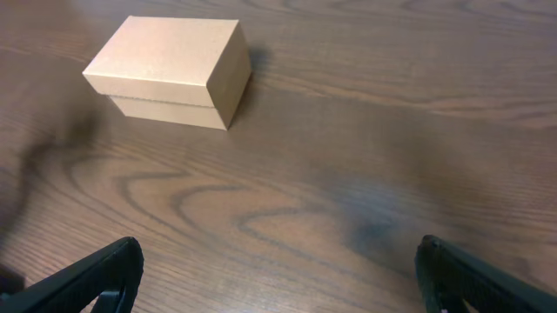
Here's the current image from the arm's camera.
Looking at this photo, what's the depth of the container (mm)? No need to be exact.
369
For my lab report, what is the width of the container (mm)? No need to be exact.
157
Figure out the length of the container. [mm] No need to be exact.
226
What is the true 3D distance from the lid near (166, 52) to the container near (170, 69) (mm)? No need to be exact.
39
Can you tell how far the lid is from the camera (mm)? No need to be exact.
389
